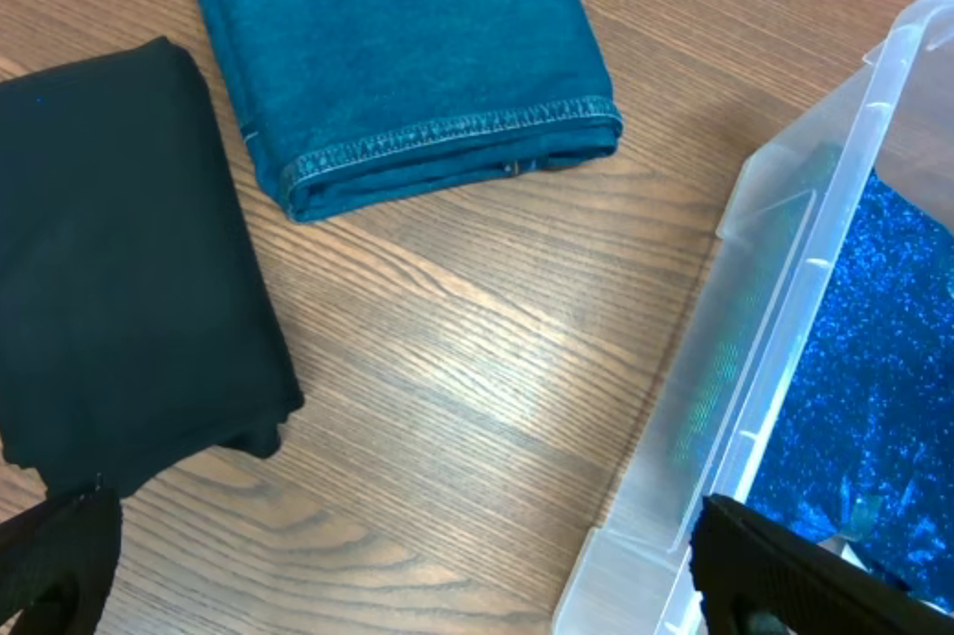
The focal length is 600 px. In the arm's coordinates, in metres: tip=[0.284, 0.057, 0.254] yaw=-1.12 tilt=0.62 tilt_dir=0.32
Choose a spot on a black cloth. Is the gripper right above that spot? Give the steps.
Black cloth: pixel (134, 349)
Going straight down, the gripper lands at: (359, 433)
Error right in the picture ≈ -0.117 m
Error up in the picture ≈ 0.043 m
Picture right, in the arm's axes = (cos(yaw), sin(yaw)) = (cos(-1.12), sin(-1.12)) = (0.436, -0.900)
Picture up, in the arm's axes = (-sin(yaw), cos(yaw)) = (0.900, 0.436)
Move = error right · picture right + error up · picture up = -0.117 · (0.436, -0.900) + 0.043 · (0.900, 0.436) = (-0.012, 0.124) m
New position = tip + move = (0.284, 0.057) + (-0.012, 0.124) = (0.272, 0.181) m
Distance to move = √((-0.012)² + 0.124²) = 0.125 m
Lined up (within 0.02 m)? 0.125 ≥ 0.02, so no
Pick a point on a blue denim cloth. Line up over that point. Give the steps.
Blue denim cloth: pixel (421, 85)
Going straight down, the gripper lands at: (359, 433)
Error right in the picture ≈ 0.028 m
Error up in the picture ≈ 0.190 m
Picture right, in the arm's axes = (cos(yaw), sin(yaw)) = (cos(-1.12), sin(-1.12)) = (0.436, -0.900)
Picture up, in the arm's axes = (-sin(yaw), cos(yaw)) = (0.900, 0.436)
Move = error right · picture right + error up · picture up = 0.028 · (0.436, -0.900) + 0.190 · (0.900, 0.436) = (0.183, 0.058) m
New position = tip + move = (0.284, 0.057) + (0.183, 0.058) = (0.467, 0.115) m
Distance to move = √(0.183² + 0.058²) = 0.192 m
Lined up before moving (within 0.02 m)? 0.192 ≥ 0.02, so no
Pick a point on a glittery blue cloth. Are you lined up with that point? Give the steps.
Glittery blue cloth: pixel (872, 476)
Going straight down, the gripper lands at: (359, 433)
Error right in the picture ≈ 0.313 m
Error up in the picture ≈ -0.023 m
Picture right, in the arm's axes = (cos(yaw), sin(yaw)) = (cos(-1.12), sin(-1.12)) = (0.436, -0.900)
Picture up, in the arm's axes = (-sin(yaw), cos(yaw)) = (0.900, 0.436)
Move = error right · picture right + error up · picture up = 0.313 · (0.436, -0.900) + (-0.023) · (0.900, 0.436) = (0.116, -0.292) m
New position = tip + move = (0.284, 0.057) + (0.116, -0.292) = (0.400, -0.235) m
Distance to move = √(0.116² + (-0.292)²) = 0.314 m
Lined up (within 0.02 m)? 0.314 ≥ 0.02, so no
